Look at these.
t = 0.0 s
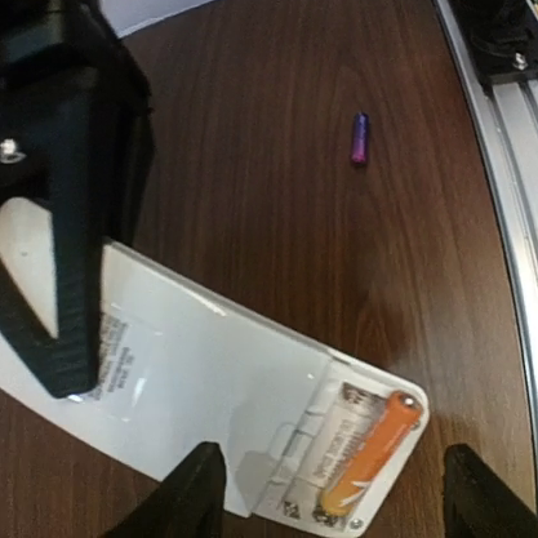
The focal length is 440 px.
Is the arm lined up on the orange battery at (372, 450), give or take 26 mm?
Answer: Yes
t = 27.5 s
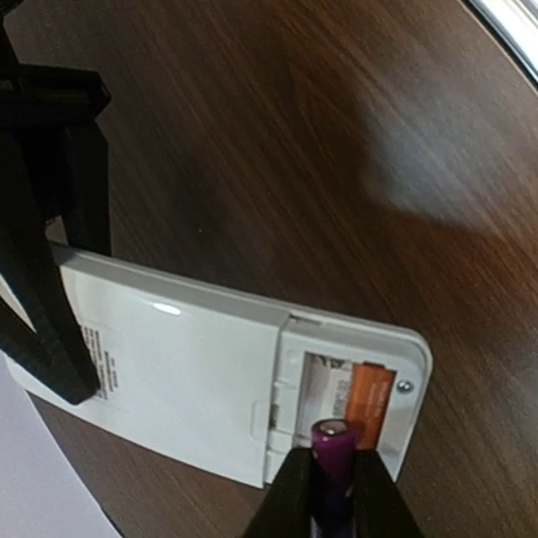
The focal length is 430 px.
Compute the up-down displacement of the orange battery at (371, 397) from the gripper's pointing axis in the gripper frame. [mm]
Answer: up by 13
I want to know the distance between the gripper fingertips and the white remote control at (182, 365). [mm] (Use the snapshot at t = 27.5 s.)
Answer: 44
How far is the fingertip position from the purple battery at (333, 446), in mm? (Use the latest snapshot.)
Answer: 15
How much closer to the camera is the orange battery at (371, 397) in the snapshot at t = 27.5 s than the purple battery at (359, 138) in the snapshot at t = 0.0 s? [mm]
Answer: 211
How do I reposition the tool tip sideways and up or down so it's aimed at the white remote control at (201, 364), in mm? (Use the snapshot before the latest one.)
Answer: left by 33 and up by 16
